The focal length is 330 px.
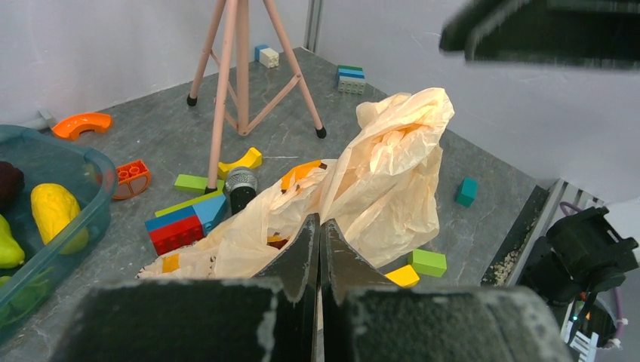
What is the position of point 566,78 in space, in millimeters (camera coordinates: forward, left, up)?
(599, -446, 192)

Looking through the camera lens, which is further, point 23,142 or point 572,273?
point 23,142

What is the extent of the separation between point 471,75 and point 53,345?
2.687ft

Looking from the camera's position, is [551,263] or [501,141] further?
[501,141]

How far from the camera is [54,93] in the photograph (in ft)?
1.82

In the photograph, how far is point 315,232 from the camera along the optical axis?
12.0cm

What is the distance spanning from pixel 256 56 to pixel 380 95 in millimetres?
335

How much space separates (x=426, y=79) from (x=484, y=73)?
0.443 feet

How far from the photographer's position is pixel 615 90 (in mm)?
561

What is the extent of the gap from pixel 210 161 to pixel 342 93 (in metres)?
0.42

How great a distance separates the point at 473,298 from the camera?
3.2 centimetres

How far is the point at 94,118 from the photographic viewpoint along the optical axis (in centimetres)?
57.4

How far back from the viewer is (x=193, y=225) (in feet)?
1.46

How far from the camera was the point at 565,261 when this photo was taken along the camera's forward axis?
0.42 m

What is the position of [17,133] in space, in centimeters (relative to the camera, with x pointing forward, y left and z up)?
(43.7, 41.5, 6.6)

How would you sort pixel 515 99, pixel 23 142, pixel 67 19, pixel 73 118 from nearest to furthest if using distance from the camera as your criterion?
pixel 23 142 < pixel 67 19 < pixel 73 118 < pixel 515 99

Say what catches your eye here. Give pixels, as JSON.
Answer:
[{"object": "plastic bag", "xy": [385, 188]}]

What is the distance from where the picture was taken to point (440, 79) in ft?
2.49
